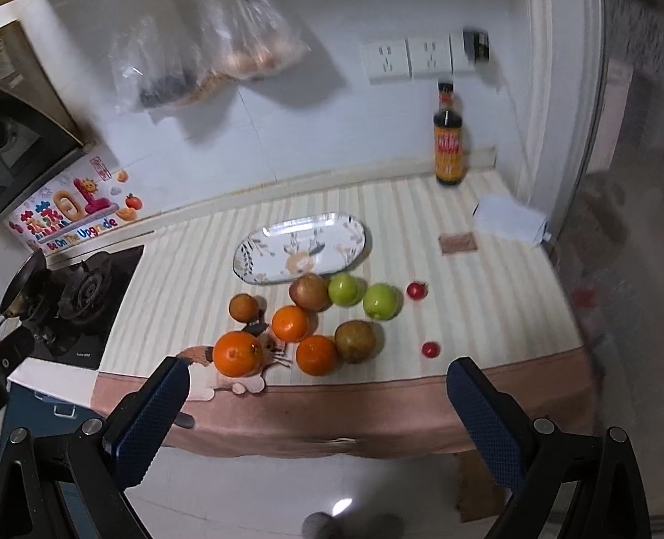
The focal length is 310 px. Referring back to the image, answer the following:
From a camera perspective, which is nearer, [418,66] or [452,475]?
[418,66]

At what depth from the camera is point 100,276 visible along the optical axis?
2.367 ft

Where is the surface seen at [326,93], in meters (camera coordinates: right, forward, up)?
(-0.008, 0.557, 0.358)

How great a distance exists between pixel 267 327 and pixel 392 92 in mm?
525

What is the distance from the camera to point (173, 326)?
583 millimetres

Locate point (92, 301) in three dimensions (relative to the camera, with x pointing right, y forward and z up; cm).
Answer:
(-65.6, 66.0, -8.8)

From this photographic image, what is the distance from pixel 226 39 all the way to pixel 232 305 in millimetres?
459

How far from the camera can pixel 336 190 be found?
0.732 meters

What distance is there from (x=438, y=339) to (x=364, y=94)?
1.598ft

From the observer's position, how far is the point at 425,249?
56.7 cm

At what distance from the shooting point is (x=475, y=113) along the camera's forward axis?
0.574m

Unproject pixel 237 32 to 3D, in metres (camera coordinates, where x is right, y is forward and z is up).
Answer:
(-0.143, 0.367, 0.375)

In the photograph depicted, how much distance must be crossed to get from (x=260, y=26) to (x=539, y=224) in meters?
0.615

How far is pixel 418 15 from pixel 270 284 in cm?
60.3

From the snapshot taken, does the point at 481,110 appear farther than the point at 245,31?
Yes

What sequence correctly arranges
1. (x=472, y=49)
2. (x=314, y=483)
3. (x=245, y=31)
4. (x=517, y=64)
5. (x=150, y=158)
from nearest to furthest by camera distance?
(x=245, y=31)
(x=472, y=49)
(x=517, y=64)
(x=150, y=158)
(x=314, y=483)

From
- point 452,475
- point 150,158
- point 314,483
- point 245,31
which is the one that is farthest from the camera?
point 314,483

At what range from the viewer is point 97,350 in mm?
584

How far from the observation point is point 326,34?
45.5 cm

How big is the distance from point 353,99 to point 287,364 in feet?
1.717

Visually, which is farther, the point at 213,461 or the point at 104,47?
the point at 213,461

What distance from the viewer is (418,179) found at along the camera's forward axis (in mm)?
699

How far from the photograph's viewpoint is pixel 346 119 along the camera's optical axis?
606 millimetres
